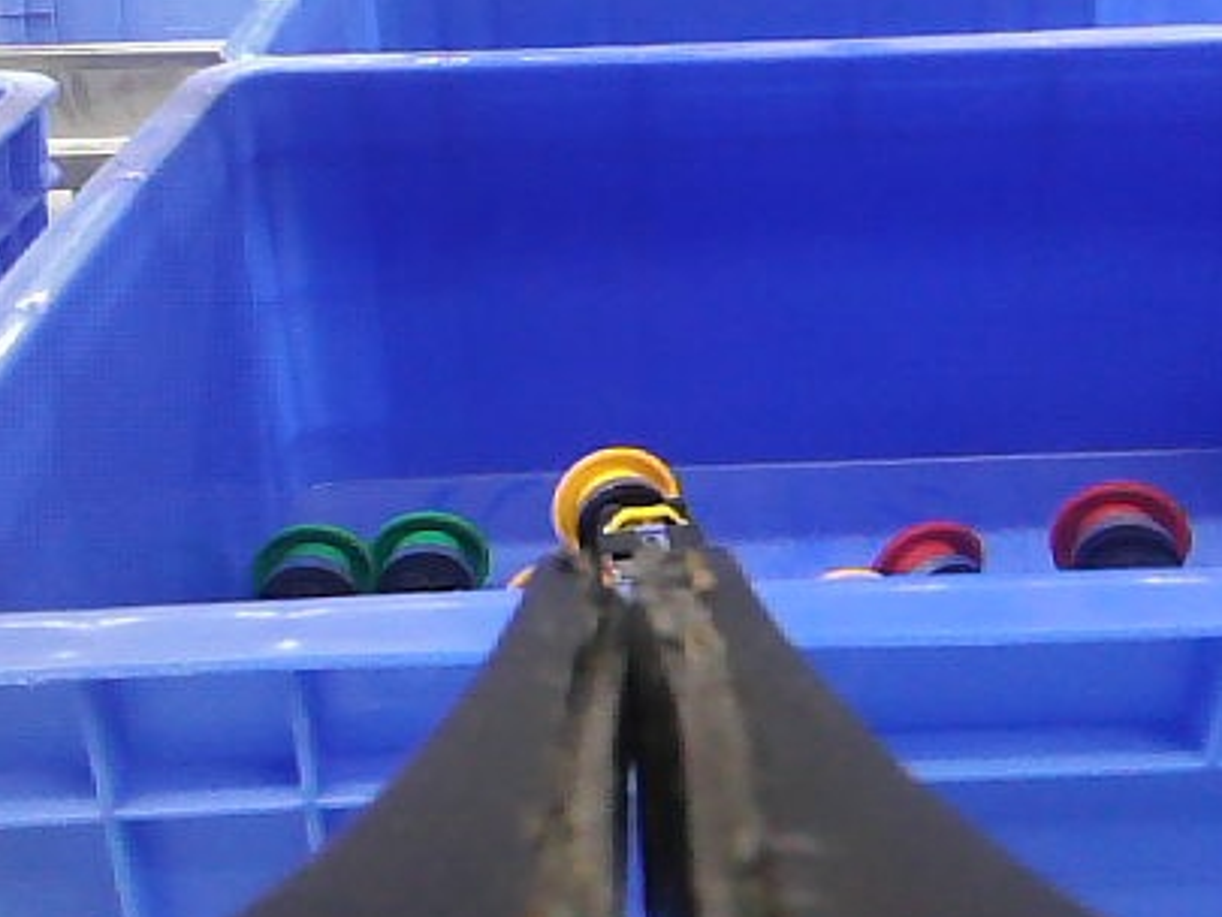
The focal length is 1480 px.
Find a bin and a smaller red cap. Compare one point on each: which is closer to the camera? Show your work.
Bin: at (52, 631), depth ≈ 20.9 cm
Smaller red cap: at (933, 547), depth ≈ 45.8 cm
Comparison: 20.9 < 45.8
Closer: bin
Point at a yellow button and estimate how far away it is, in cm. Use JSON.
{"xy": [617, 490], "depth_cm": 43.3}
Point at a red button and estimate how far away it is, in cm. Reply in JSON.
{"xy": [1120, 529], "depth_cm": 41.4}
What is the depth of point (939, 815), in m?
0.08
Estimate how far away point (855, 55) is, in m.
0.49
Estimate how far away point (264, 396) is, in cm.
50.2
